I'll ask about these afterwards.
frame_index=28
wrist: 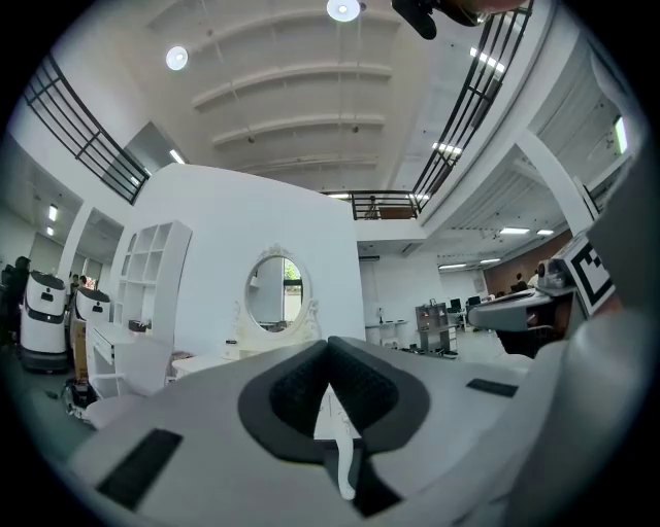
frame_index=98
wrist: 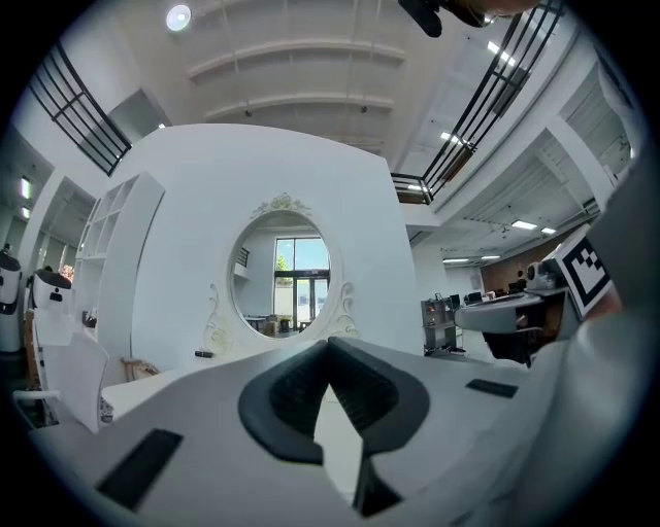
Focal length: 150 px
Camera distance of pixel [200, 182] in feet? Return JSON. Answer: {"estimate_ft": 2.6}
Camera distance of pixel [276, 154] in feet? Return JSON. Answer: {"estimate_ft": 2.9}
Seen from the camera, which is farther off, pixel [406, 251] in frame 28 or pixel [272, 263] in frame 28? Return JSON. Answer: {"estimate": "pixel [406, 251] in frame 28"}
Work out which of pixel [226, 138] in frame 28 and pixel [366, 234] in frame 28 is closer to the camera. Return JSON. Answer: {"estimate": "pixel [366, 234] in frame 28"}
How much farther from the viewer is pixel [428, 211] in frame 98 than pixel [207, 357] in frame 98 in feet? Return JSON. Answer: {"estimate_ft": 7.1}
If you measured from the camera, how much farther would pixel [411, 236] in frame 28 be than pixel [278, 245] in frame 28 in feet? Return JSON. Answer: {"estimate_ft": 5.7}
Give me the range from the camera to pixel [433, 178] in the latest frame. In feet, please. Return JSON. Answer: {"estimate_ft": 9.3}
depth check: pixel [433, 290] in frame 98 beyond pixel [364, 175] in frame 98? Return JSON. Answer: {"estimate": true}
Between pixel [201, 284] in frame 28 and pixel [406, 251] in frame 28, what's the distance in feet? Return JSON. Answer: {"estimate_ft": 13.4}
